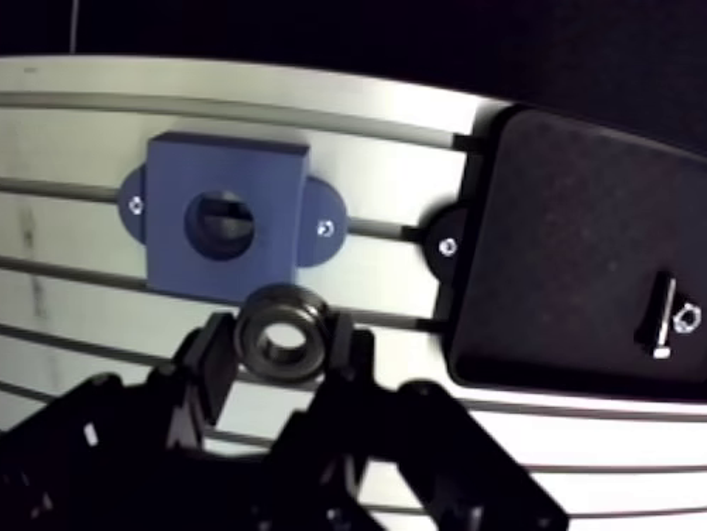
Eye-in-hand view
Who is nearer to the camera, pixel 16,182 or pixel 131,380?
[A] pixel 16,182 [B] pixel 131,380
[A]
Does pixel 59,382 appear deeper in the image than pixel 263,127?
[A] No [B] Yes
[B]
Work out how far pixel 507,139 is from the camera's viewpoint.
[A] 9.1 inches [B] 4.7 inches
[A]
